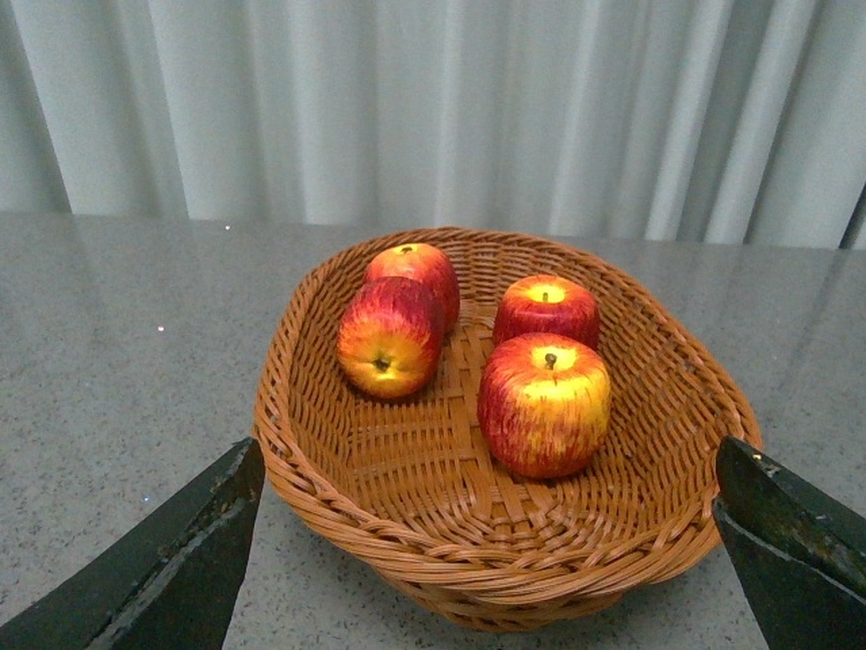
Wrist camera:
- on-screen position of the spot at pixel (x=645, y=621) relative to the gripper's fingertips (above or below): below
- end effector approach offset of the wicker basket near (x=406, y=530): 4.9 cm
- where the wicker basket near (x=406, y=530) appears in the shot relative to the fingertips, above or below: below
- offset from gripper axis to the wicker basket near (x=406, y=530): 1.8 cm left; 8.2 cm down
